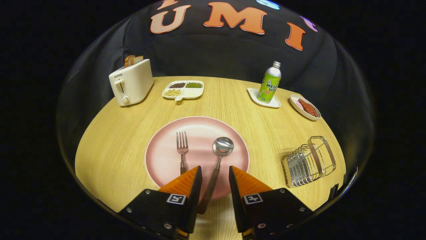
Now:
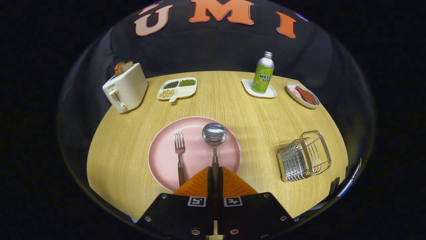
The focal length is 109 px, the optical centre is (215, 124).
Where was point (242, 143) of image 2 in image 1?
[248, 148]
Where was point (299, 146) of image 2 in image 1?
[303, 153]
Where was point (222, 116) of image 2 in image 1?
[228, 120]
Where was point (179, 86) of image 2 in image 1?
[186, 87]
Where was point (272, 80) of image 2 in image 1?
[276, 91]
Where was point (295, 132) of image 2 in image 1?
[298, 141]
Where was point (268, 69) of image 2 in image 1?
[275, 78]
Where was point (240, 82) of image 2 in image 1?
[246, 90]
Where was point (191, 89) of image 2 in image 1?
[197, 91]
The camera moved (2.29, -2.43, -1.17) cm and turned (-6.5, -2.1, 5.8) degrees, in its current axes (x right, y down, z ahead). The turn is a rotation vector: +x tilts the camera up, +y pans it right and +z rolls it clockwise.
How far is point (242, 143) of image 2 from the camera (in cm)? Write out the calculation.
Match in image 1: (248, 148)
Lens distortion: too large to triangulate
Estimated depth ≈ 24.4 cm
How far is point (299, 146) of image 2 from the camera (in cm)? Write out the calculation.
Match in image 1: (303, 153)
Lens distortion: too large to triangulate
Estimated depth ≈ 21.1 cm
